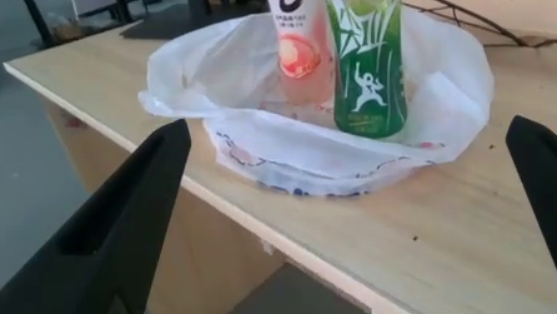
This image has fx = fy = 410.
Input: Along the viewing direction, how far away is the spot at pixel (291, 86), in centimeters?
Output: 46.8
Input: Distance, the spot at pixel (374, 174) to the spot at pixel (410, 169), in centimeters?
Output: 3.6
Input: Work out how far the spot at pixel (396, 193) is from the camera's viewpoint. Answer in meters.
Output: 0.330
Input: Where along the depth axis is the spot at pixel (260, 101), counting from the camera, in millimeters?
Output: 496
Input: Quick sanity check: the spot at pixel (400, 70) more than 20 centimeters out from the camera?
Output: Yes
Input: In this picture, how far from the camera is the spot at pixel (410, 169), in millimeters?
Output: 335
